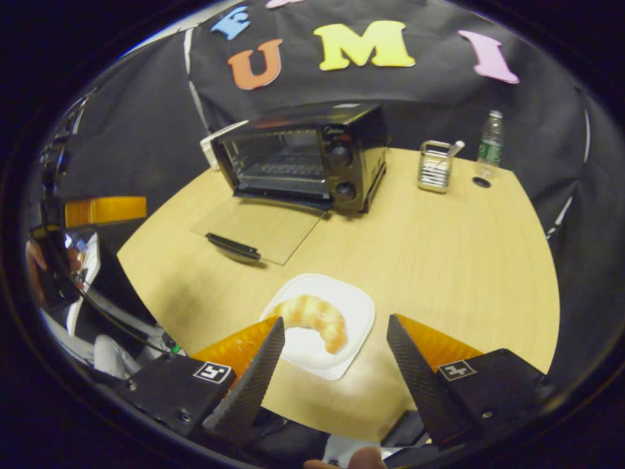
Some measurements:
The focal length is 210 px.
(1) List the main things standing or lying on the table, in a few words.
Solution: toaster oven, plate, croissant, metal grater-like object, bottle
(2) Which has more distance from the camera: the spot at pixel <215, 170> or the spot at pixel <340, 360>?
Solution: The spot at pixel <215, 170>.
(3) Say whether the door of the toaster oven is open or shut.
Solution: The toaster oven's door is open.
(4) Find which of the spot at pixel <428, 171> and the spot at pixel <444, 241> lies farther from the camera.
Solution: The spot at pixel <428, 171>.
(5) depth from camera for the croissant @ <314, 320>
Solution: 236 millimetres.
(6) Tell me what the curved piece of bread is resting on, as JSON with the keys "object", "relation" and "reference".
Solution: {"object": "croissant", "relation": "on", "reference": "white plate"}
